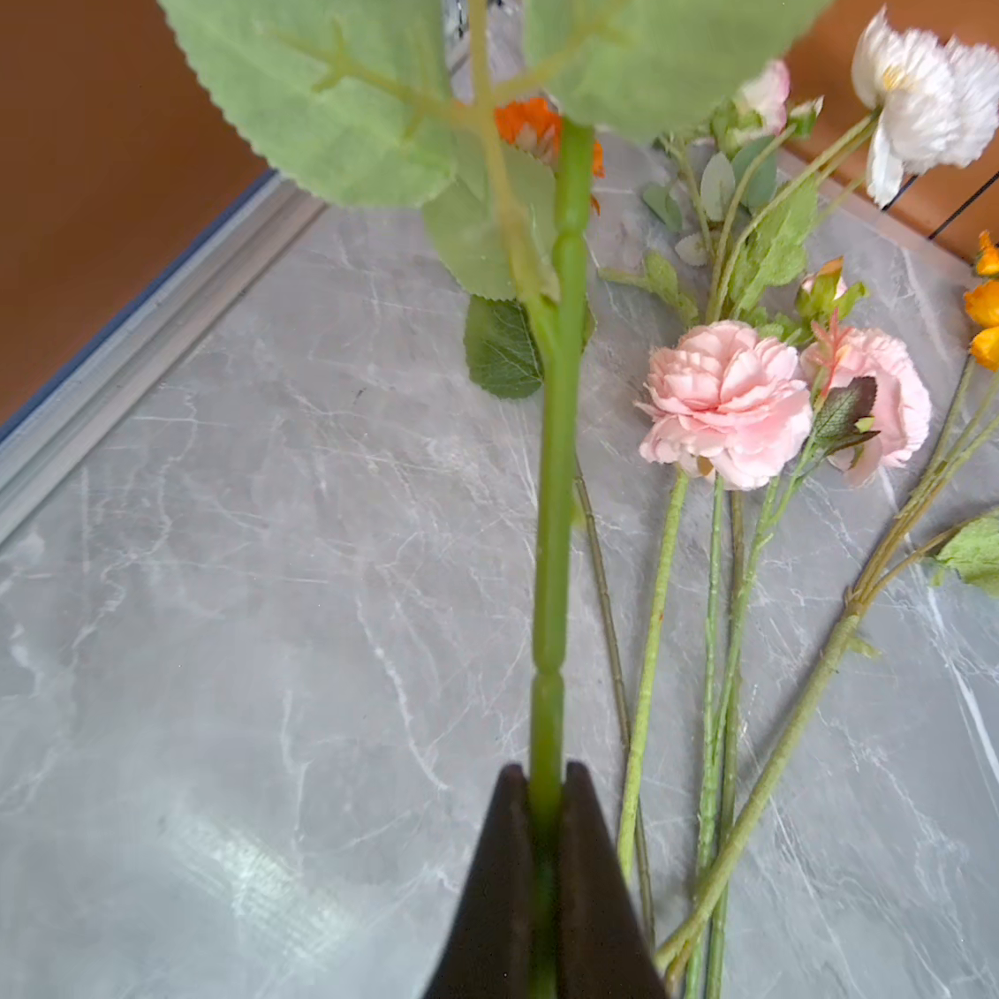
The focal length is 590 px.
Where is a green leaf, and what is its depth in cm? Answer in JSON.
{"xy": [303, 21], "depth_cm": 7.1}
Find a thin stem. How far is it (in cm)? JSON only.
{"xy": [680, 488], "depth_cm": 29.4}
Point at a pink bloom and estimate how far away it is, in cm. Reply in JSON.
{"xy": [727, 404], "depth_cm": 24.3}
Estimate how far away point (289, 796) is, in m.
0.239
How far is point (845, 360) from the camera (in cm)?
30.2
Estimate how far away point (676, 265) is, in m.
0.358
